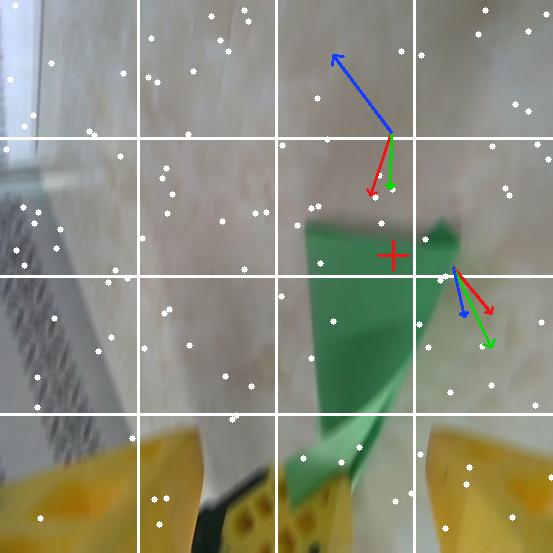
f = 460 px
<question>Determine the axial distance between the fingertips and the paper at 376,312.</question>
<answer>9.8 cm.</answer>
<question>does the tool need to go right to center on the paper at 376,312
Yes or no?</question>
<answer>Yes.</answer>
